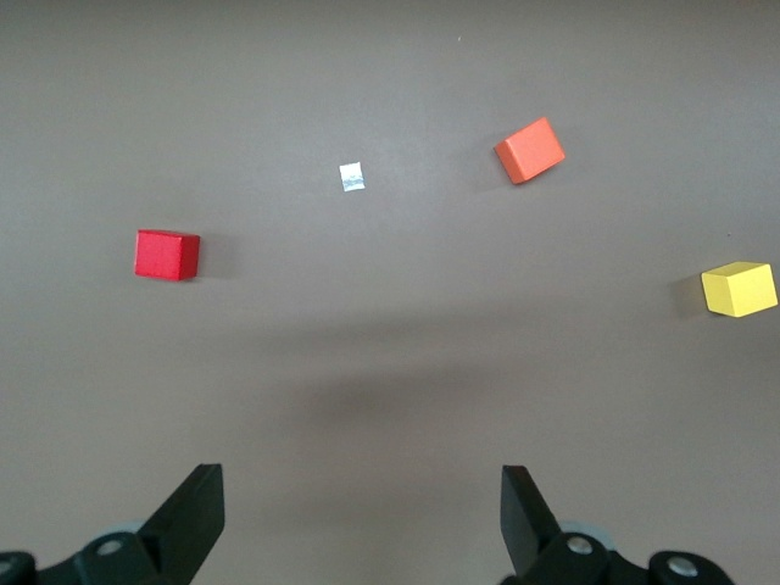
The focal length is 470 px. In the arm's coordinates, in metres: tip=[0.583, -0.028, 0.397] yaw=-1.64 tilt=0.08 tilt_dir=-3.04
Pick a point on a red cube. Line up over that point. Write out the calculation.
Red cube: pixel (167, 255)
Where the gripper would land: (380, 292)
Error right in the picture ≈ -0.232 m
Error up in the picture ≈ 0.053 m
Picture right, in the arm's axes = (cos(yaw), sin(yaw)) = (cos(-1.64), sin(-1.64)) = (-0.069, -0.998)
Picture up, in the arm's axes = (-sin(yaw), cos(yaw)) = (0.998, -0.069)
Move = error right × picture right + error up × picture up = -0.232 × (-0.069, -0.998) + 0.053 × (0.998, -0.069) = (0.069, 0.228) m
Target = tip + move = (0.583, -0.028) + (0.069, 0.228) = (0.652, 0.200) m
Distance to move = √(0.069² + 0.228²) = 0.238 m
Lined up already (within 0.02 m)? 0.238 ≥ 0.02, so no
